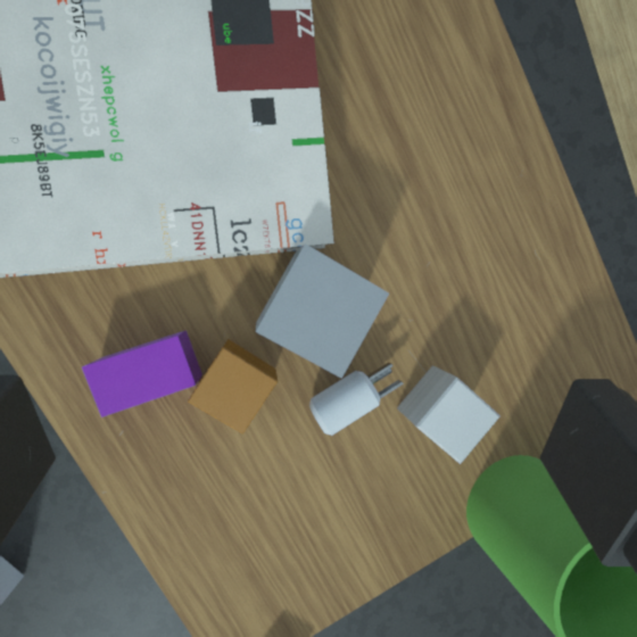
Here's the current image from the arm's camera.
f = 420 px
Q: does the camera sit more than 36 centimeters from the block seen at (321,311)
A. Yes B. No
A: B
Q: For the surface at (278,464) and the book seen at (157,132), which is farther from the camera?
A. the surface at (278,464) B. the book seen at (157,132)
A: A
Q: What's the range from the camera to the mug seen at (547,552)?
A. 12.2 centimeters B. 21.2 centimeters
A: B
Q: camera to the plug seen at (349,398) distance pls
A. 65.7 centimeters B. 14.5 centimeters C. 39.7 centimeters D. 24.0 centimeters
A: D
Q: Q: distance between the block seen at (321,311) and the plug seen at (349,398)?
A. 3.9 centimeters B. 6.0 centimeters
A: B
Q: Give me the depth of the surface at (331,421).
A. 14.5 centimeters B. 39.5 centimeters C. 23.9 centimeters
A: C
